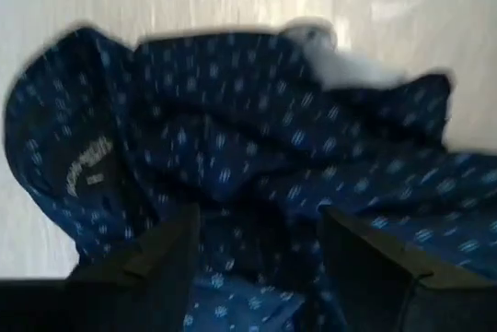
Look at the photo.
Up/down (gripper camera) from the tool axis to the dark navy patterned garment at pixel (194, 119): Up.
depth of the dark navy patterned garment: 19.4 centimetres.
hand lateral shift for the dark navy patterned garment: Left 3.7 centimetres.
